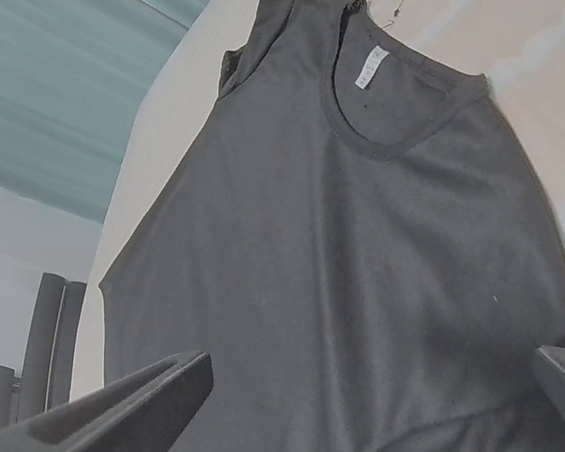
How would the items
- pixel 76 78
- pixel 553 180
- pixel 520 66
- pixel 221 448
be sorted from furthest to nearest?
pixel 76 78
pixel 221 448
pixel 520 66
pixel 553 180

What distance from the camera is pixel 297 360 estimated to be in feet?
0.654

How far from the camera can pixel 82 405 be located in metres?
0.067

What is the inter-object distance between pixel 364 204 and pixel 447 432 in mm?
120

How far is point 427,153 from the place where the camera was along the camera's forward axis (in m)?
0.164

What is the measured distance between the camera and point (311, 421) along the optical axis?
0.176 m

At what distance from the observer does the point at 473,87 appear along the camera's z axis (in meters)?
0.145

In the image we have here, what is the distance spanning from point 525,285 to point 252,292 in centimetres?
18.8

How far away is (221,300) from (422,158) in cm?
20.1

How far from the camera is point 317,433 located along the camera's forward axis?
17.0 centimetres

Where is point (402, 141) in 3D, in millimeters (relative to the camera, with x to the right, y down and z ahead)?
(64, -45, 180)

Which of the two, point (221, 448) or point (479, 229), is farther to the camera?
point (221, 448)

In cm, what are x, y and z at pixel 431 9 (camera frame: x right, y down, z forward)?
(9.5, -14.5, 19.5)

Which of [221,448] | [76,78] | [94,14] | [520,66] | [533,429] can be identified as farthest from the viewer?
[76,78]

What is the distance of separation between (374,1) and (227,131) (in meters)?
0.214

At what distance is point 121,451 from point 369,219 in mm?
153

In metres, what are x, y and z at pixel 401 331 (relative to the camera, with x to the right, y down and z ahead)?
(0.051, 0.048, 0.148)

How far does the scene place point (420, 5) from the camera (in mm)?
204

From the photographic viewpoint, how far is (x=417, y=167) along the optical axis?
6.60 inches

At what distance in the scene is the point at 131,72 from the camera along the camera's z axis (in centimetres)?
170.2

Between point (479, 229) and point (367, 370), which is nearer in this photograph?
point (479, 229)

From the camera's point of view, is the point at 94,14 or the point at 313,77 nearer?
the point at 313,77

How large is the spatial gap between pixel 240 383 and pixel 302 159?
164mm
